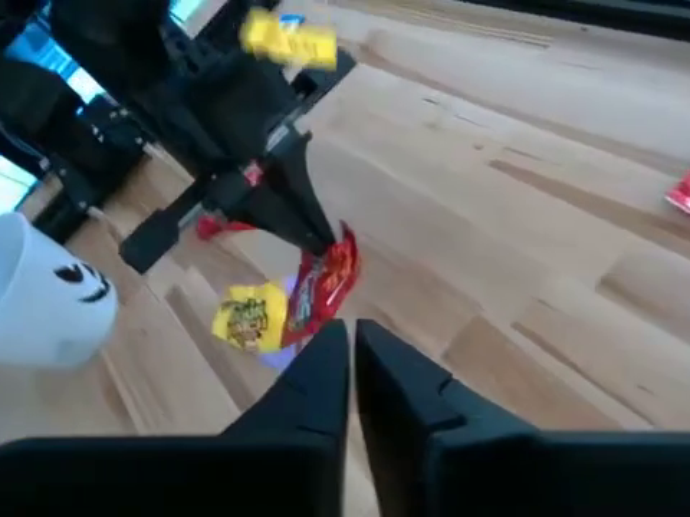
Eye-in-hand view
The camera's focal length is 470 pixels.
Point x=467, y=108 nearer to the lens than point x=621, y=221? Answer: No.
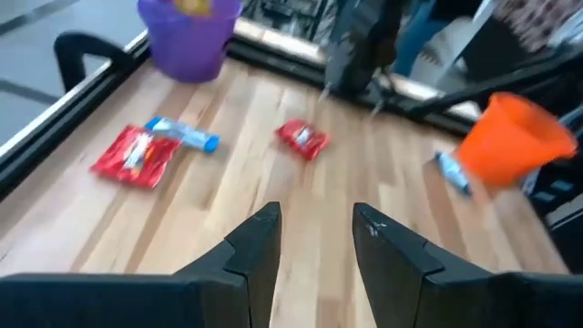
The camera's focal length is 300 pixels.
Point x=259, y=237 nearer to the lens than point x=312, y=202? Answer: Yes.
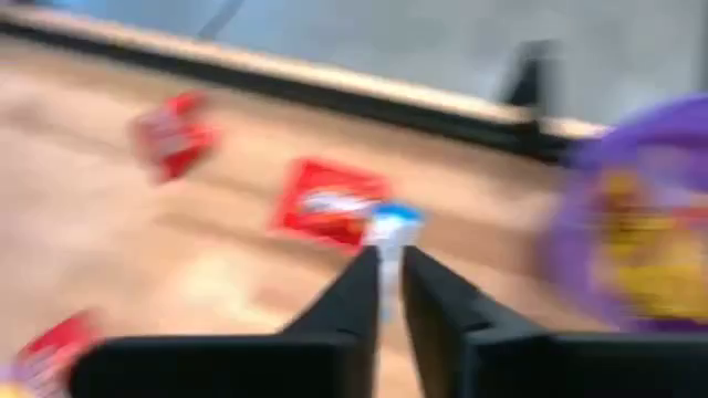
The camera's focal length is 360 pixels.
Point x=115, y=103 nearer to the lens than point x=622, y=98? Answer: Yes.
